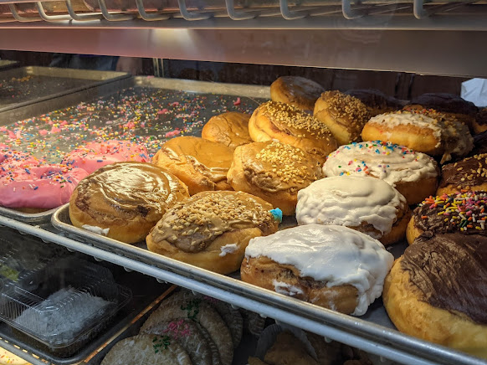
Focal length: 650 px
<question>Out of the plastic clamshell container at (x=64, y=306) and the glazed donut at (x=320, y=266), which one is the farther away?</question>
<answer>The plastic clamshell container.</answer>
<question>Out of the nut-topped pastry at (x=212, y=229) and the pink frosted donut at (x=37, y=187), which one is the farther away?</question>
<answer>The pink frosted donut.</answer>
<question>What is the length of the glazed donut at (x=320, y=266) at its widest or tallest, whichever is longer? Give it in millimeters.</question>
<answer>I'd guess 105 millimeters.</answer>
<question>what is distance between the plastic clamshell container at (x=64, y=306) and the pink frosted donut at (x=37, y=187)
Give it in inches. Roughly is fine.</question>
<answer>About 5 inches apart.</answer>
